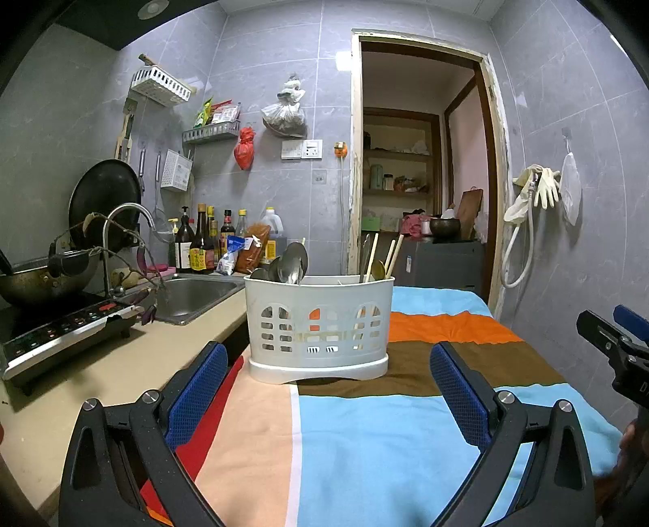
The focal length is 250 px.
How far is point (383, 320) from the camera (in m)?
0.302
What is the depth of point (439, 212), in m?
2.076
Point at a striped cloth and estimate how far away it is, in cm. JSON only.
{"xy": [385, 438], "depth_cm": 18.9}
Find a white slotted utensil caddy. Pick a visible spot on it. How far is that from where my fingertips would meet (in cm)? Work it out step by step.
Where the fingertips would meet: pixel (325, 338), depth ≈ 13.1 cm
White slotted utensil caddy: pixel (318, 324), depth ≈ 27.8 cm
Ahead = object depth − fingertip depth = 27.8 − 13.1 = 14.7 cm
Right of the fingertips ≈ -0.8 cm
Down from the fingertips ≈ 2.2 cm
Total distance = √(ahead² + right² + down²) = √(14.7² + (-0.8)² + 2.2²) = 14.9 cm
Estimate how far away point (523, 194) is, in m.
0.788
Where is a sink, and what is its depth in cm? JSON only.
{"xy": [190, 294], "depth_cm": 80.6}
